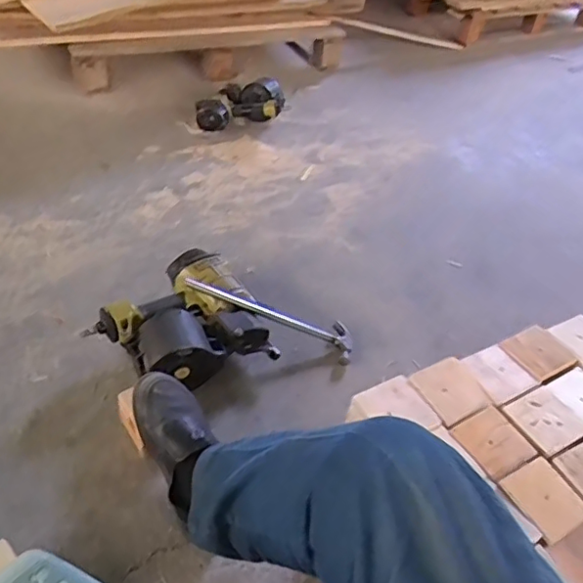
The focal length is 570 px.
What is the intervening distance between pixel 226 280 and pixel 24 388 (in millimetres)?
431

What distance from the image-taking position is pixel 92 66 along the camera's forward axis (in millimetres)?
1918

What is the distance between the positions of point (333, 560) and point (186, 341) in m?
0.58

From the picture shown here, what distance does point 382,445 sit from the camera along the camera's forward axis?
0.52m

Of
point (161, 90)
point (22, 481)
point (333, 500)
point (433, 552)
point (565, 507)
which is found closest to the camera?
point (433, 552)

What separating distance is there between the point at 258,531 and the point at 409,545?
0.25 metres

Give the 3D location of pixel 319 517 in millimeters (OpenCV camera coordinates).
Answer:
(27, 218, 554)

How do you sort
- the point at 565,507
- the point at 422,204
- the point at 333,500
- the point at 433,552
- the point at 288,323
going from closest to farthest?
the point at 433,552 → the point at 333,500 → the point at 565,507 → the point at 288,323 → the point at 422,204

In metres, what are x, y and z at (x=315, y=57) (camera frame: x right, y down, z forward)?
(0.093, -0.914, 2.241)

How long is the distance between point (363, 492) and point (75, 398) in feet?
2.36

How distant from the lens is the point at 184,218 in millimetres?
1491

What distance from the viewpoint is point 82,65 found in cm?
190.0

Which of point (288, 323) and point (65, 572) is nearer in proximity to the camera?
point (65, 572)

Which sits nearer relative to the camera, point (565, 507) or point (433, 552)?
point (433, 552)

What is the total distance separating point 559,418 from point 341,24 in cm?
195.0

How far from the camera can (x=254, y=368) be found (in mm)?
1128

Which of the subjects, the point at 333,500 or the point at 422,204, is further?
the point at 422,204

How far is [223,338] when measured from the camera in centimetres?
109.2

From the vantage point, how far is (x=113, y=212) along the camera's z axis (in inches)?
62.40

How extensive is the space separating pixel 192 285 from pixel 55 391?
320mm

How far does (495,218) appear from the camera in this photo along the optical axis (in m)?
1.59

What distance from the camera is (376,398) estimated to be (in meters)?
0.82

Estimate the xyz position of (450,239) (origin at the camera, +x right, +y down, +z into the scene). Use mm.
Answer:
(416, -137, 1504)
